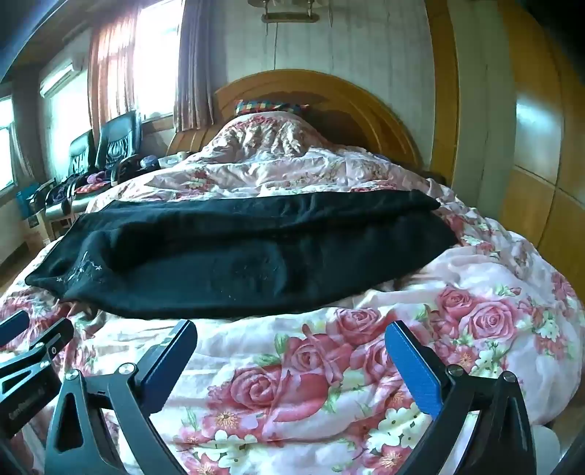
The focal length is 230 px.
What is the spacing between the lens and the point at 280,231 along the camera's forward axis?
392mm

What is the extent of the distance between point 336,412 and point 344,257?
0.736 ft

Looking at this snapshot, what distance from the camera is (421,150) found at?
1.71m

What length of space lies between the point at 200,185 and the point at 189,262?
16.08 inches

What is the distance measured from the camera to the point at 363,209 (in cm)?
42.1

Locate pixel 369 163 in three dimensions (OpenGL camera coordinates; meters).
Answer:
(0.267, 0.310, -0.687)

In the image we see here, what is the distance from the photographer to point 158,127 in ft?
5.14

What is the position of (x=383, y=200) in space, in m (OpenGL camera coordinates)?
(0.203, 0.120, -0.457)

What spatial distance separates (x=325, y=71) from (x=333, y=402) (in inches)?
80.56

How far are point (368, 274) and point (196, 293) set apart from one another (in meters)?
0.23

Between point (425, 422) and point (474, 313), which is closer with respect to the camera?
point (425, 422)

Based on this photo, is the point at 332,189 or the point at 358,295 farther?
the point at 332,189

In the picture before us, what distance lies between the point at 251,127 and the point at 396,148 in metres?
1.26

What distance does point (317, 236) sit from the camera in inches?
15.20

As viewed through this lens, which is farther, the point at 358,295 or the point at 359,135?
the point at 359,135

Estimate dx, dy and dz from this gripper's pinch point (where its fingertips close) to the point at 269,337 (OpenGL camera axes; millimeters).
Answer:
(-22, -44, -82)

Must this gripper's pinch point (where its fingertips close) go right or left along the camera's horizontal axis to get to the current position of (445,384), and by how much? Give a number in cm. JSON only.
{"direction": "right", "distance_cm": 5.0}

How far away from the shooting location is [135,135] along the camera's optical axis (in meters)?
1.47

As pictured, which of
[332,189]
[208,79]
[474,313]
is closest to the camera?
[474,313]

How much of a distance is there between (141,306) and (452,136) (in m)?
2.22

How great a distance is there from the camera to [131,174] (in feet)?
4.79

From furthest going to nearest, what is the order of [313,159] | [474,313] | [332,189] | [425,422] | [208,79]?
1. [208,79]
2. [313,159]
3. [332,189]
4. [474,313]
5. [425,422]

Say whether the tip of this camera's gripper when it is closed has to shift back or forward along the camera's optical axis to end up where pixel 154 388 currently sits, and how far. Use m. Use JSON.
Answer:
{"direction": "back", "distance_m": 0.073}

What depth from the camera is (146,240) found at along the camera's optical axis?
0.36 metres

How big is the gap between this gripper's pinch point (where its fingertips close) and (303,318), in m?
0.11

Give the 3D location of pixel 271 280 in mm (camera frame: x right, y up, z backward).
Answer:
(-26, -33, -300)

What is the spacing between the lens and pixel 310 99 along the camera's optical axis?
4.840ft
